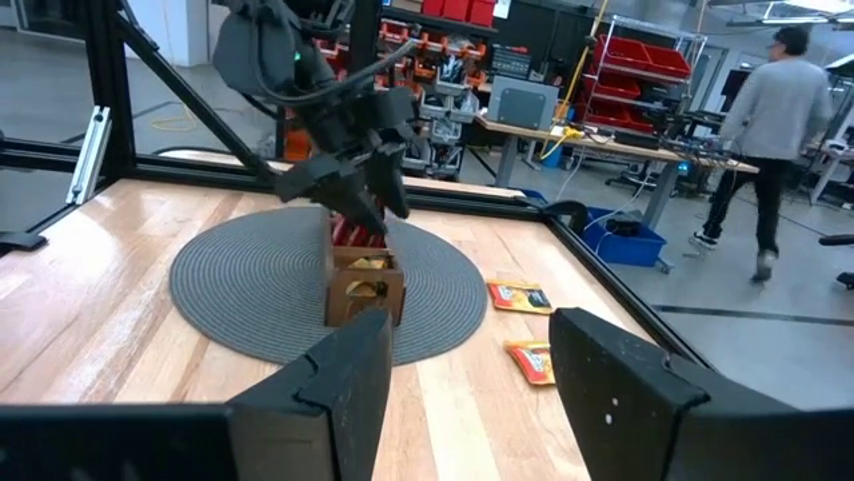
| gripper-frame in-plane end effector move to the red packet near x=531, y=353 | right by 0.094 meters / down by 0.211 meters |
| the red packet near x=531, y=353 camera distance | 0.445 meters |
